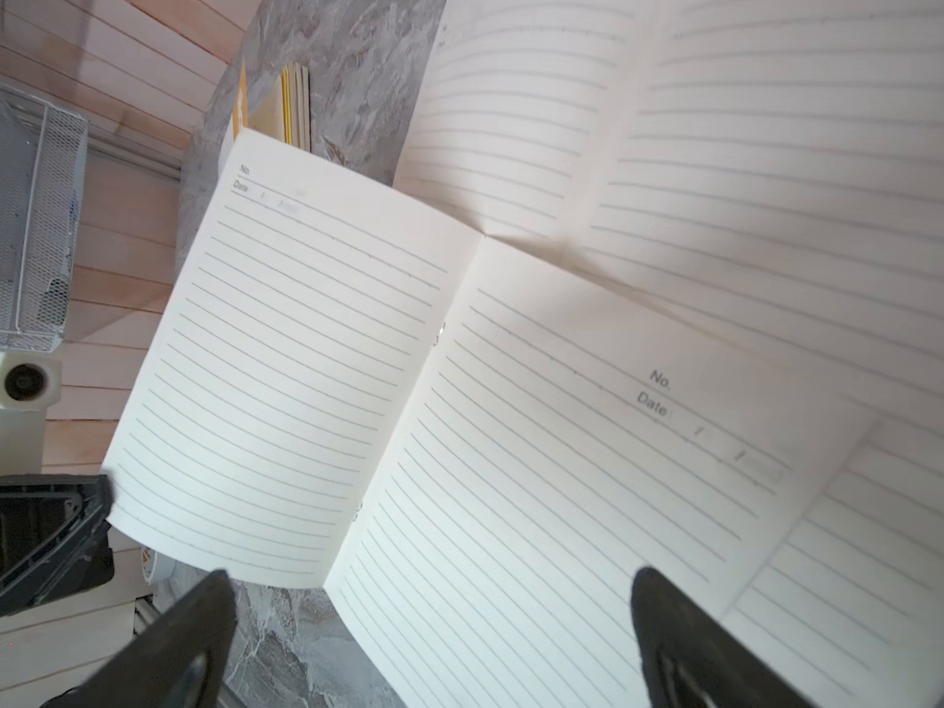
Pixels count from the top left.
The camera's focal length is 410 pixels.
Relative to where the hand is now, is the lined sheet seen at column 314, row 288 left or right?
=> Left.
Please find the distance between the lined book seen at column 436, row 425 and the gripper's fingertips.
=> 125 mm.
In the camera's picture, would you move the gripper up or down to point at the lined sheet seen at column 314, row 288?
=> Up.
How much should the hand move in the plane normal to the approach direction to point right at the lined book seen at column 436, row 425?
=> Left: 2 mm, then down: 39 mm.
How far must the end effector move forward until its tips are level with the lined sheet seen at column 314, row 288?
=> 131 mm.
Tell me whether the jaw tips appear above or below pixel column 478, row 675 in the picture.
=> Above.
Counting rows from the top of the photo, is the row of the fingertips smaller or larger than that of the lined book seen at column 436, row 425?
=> Larger.
